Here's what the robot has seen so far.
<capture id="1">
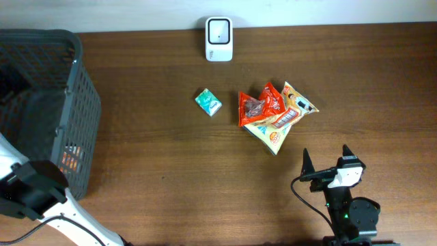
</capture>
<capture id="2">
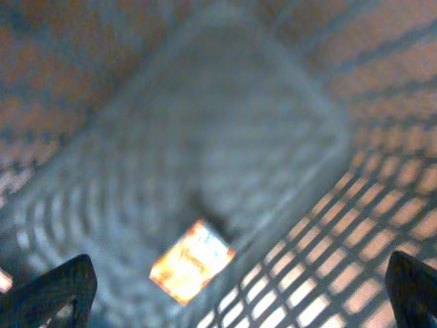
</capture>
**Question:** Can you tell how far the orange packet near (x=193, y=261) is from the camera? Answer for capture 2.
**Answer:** Roughly 329 mm from the viewpoint.

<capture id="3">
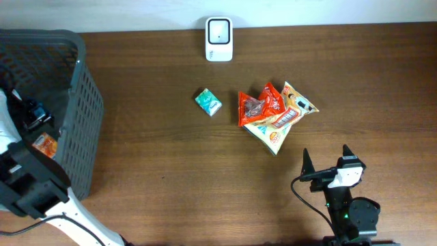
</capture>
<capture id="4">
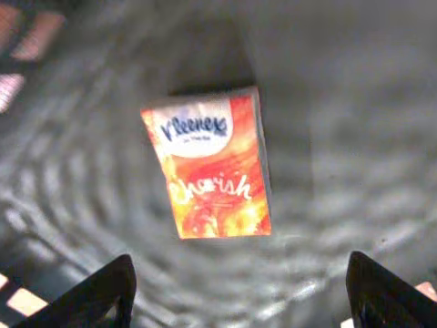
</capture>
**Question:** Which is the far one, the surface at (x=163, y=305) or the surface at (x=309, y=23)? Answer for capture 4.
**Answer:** It's the surface at (x=163, y=305).

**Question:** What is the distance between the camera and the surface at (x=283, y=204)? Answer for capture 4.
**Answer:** Roughly 173 mm.

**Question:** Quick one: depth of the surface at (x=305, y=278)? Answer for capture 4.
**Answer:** 194 mm from the camera.

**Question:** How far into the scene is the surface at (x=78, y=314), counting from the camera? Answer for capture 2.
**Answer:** About 90 mm from the camera.

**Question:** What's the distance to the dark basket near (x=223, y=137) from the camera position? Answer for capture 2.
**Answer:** 333 mm.

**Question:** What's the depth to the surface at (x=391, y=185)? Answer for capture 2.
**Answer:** That's 248 mm.

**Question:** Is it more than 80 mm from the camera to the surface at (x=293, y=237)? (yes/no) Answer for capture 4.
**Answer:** Yes

